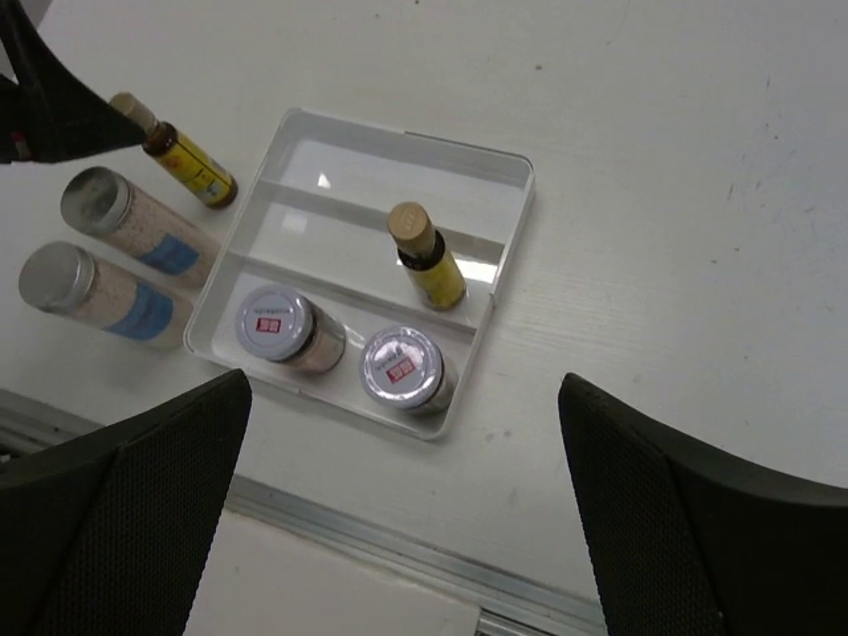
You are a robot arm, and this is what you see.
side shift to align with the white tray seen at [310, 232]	Left: 11.3 centimetres
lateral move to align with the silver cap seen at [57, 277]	Left: 28.6 centimetres
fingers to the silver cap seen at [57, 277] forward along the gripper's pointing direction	20.4 centimetres
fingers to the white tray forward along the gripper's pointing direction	32.9 centimetres
